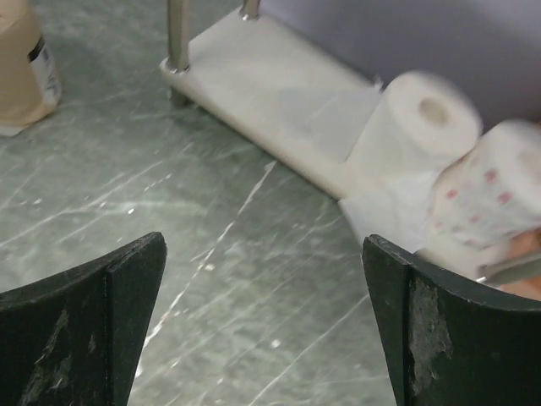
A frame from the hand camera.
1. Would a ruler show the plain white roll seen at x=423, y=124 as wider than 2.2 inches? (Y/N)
Y
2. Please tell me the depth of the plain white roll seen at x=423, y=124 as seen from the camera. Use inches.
13.2
